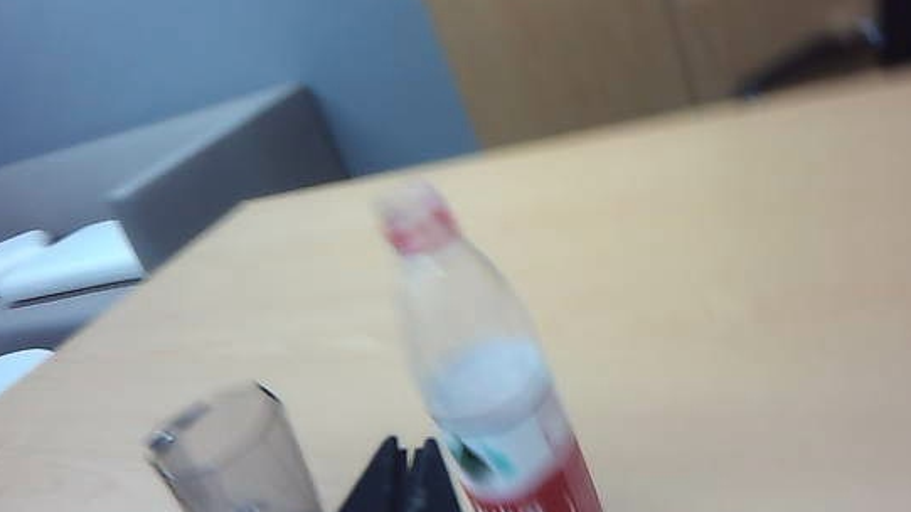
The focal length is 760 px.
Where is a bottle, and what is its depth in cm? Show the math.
Pixel: (487, 403)
Opposite edges: (430, 415), (547, 369)
Span in pixels = √((547 − 430)² + (415 − 369)²) = 126 px
True span ≈ 6.0 cm
Depth = focal length × true span / span in pixels = 760 × 6.0 / 126 = 36.2 cm
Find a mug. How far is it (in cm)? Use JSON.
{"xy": [241, 475], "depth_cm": 45.3}
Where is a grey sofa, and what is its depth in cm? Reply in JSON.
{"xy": [214, 177], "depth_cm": 212.7}
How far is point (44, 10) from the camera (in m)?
2.76
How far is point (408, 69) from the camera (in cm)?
238.6
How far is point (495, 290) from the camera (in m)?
0.36
